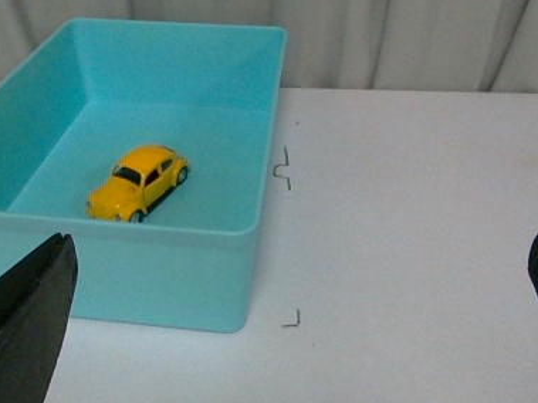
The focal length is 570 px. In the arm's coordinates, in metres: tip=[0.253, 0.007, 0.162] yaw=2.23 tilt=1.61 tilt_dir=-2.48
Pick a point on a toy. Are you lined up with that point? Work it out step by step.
Toy: at (139, 182)
Going straight down, the gripper lands: below the image
Gap right in the image ≈ -0.088 m
Gap up in the image ≈ 0.293 m
Image right, in the arm's axes = (cos(yaw), sin(yaw)) = (cos(2.23), sin(2.23)) = (-0.612, 0.790)
Image up, in the arm's axes = (-sin(yaw), cos(yaw)) = (-0.790, -0.612)
Move = gap right × image right + gap up × image up = -0.088 × (-0.612, 0.790) + 0.293 × (-0.790, -0.612) = (-0.178, -0.249) m
New position = tip + move = (0.253, 0.007) + (-0.178, -0.249) = (0.075, -0.242) m
Distance to move = √((-0.178)² + (-0.249)²) = 0.306 m
Lined up (within 0.02 m)? 0.306 ≥ 0.02, so no
